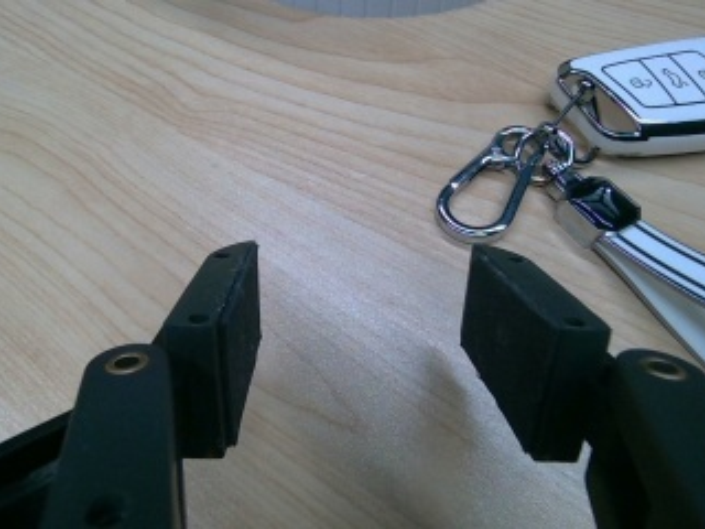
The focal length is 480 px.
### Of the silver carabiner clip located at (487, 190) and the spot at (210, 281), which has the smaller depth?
The spot at (210, 281).

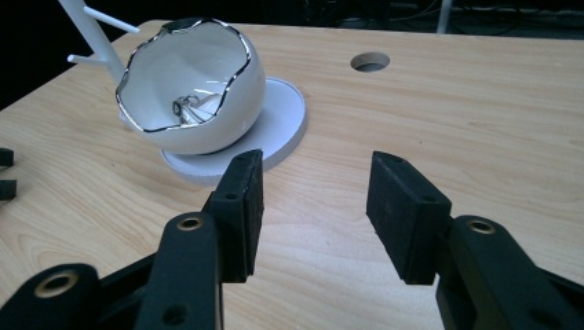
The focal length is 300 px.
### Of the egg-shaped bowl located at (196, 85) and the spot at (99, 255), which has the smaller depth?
The spot at (99, 255).

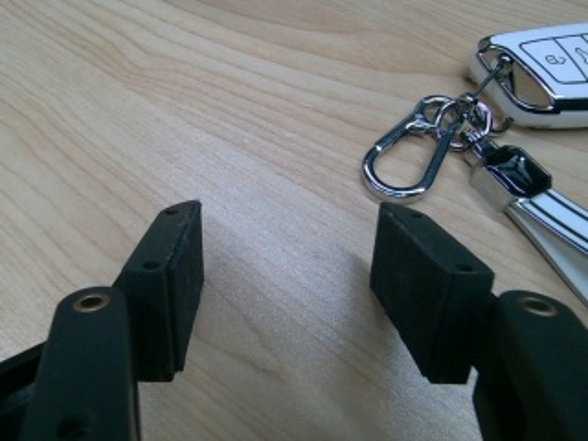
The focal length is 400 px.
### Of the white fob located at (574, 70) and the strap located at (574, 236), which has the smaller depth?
The strap.

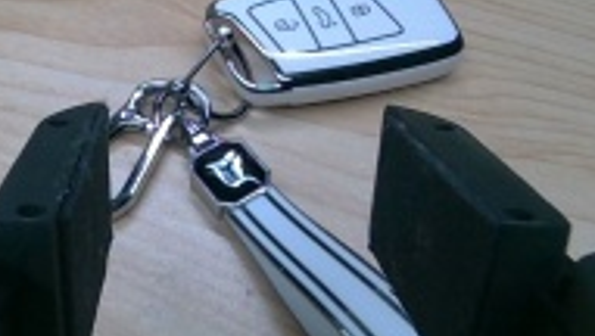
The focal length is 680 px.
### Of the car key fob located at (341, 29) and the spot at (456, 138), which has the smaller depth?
The spot at (456, 138).

